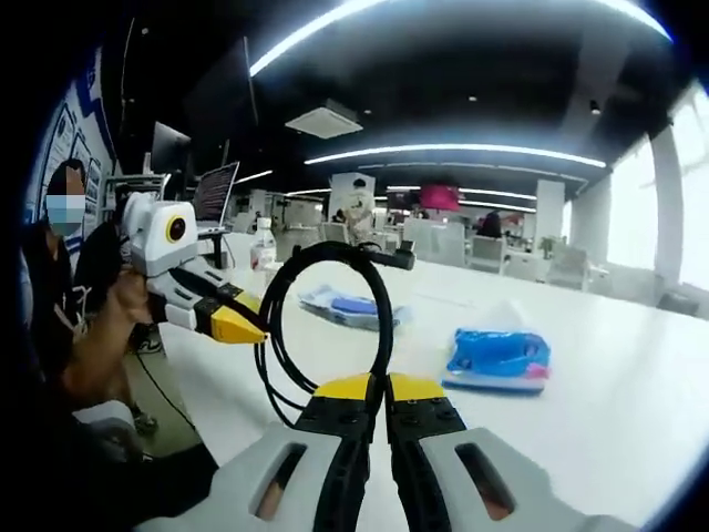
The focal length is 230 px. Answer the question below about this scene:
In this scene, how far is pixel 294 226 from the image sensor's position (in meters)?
5.161

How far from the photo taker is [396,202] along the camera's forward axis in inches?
164.17

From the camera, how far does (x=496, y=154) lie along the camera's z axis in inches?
160.36

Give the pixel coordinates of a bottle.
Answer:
(261, 246)

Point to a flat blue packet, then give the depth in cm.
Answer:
(349,307), 44.6 cm

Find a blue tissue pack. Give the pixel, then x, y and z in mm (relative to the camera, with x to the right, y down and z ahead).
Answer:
(499, 357), at (145, 105, 244)

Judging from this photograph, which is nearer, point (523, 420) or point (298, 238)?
point (523, 420)

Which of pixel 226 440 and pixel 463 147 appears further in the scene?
pixel 463 147

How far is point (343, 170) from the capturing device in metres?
5.264

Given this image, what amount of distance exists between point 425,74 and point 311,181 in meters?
3.879

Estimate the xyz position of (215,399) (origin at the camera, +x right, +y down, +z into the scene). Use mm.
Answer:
(-170, 135, 173)

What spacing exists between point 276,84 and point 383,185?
367.5 centimetres

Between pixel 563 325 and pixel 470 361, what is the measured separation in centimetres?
38.5

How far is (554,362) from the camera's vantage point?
28.1 cm

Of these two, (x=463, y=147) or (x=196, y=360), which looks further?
(x=463, y=147)

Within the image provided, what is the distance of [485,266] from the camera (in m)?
2.715

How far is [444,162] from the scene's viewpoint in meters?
4.895

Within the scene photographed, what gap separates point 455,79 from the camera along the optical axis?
1977 mm

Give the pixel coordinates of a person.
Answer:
[61,267]

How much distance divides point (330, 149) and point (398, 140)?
60.70 inches

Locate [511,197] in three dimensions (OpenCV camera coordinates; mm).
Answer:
(3248, -1774, 4933)
